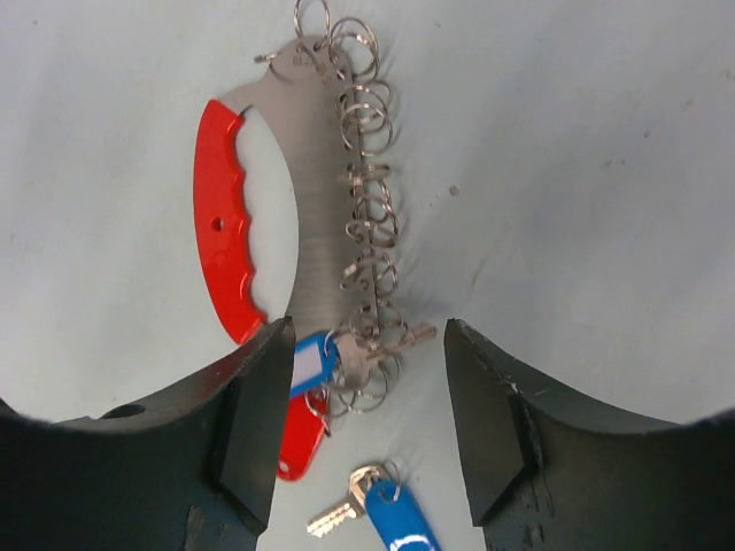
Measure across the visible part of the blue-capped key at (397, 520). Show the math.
Actual size ≈ 2.1 cm
Edge pixels: (378, 531), (419, 509)
Apparent size = sqrt((419 - 378)^2 + (531 - 509)^2) = 47 px
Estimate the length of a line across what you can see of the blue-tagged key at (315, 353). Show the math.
Actual size ≈ 2.5 cm
Edge pixels: (311, 388), (318, 332)
Apparent size = sqrt((318 - 311)^2 + (388 - 332)^2) = 56 px
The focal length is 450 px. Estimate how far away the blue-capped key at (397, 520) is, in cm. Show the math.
Distance = focal length * actual size / apparent size = 450 * 2.1 / 47 = 20.1 cm
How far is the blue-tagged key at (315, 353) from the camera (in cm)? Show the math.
Distance = focal length * actual size / apparent size = 450 * 2.5 / 56 = 20.1 cm
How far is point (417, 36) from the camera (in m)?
0.18
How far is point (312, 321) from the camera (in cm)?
20.7
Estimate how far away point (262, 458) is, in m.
0.11
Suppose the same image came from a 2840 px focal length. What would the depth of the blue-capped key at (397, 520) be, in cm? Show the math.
Distance = focal length * actual size / apparent size = 2840 * 2.1 / 47 = 126.9 cm
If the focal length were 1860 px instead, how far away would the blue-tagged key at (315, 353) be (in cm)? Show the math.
Distance = focal length * actual size / apparent size = 1860 * 2.5 / 56 = 83.0 cm
